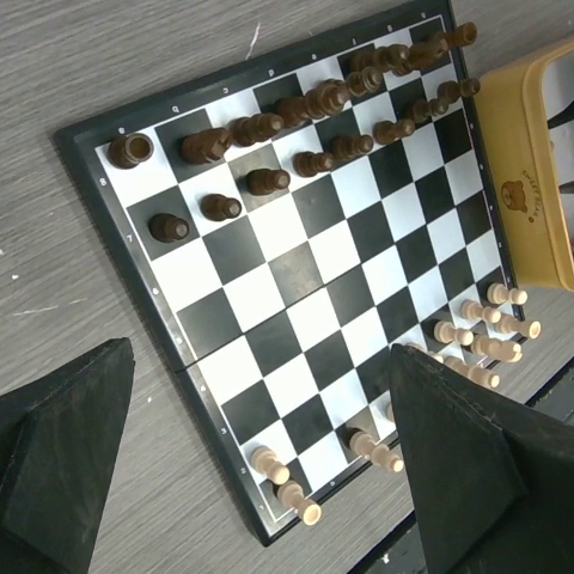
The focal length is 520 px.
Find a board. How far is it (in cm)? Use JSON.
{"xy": [280, 299], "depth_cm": 32.1}
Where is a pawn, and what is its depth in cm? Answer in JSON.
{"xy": [266, 179], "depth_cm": 28.9}
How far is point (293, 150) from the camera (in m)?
0.312
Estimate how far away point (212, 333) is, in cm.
30.3
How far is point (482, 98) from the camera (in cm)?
38.8
